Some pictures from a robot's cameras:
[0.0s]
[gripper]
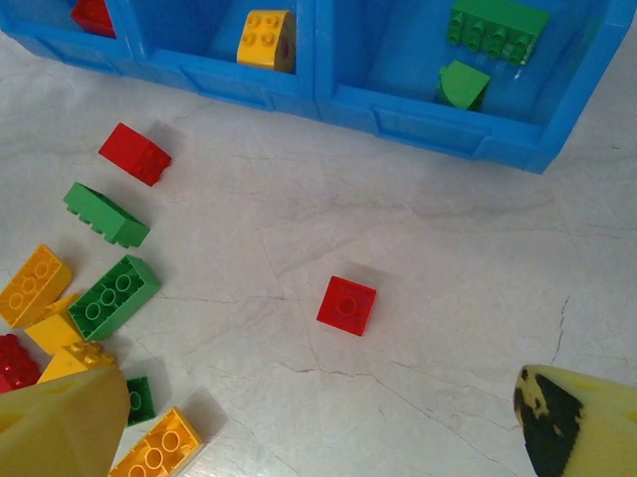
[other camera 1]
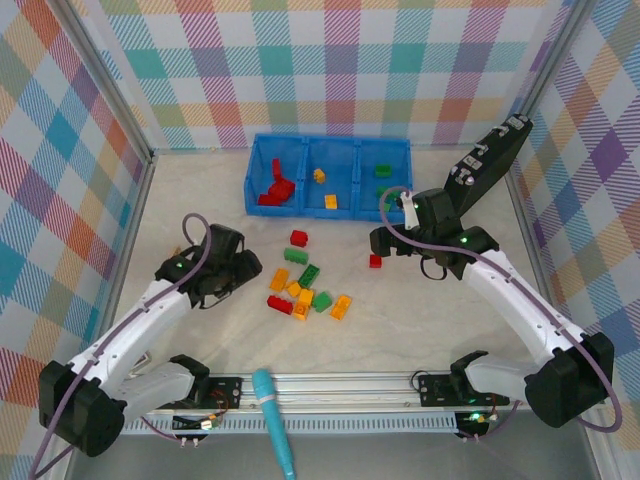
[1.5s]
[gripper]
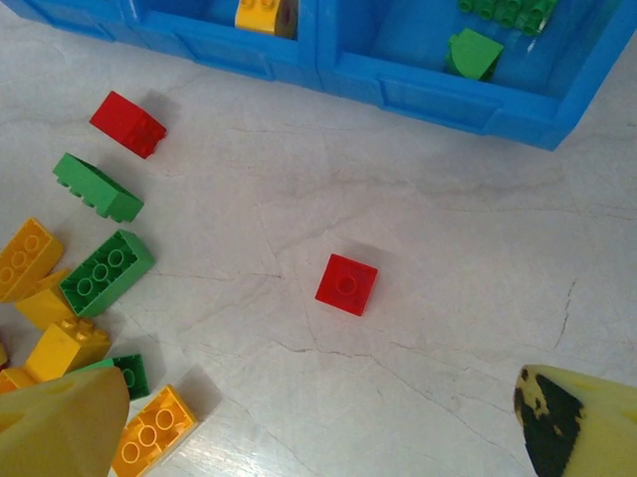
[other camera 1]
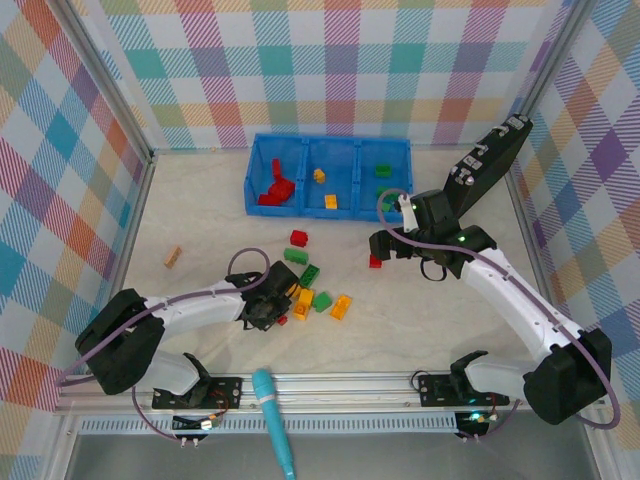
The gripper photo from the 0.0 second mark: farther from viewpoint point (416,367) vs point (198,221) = point (198,221)
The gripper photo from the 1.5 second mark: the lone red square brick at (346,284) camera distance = 24.9 cm
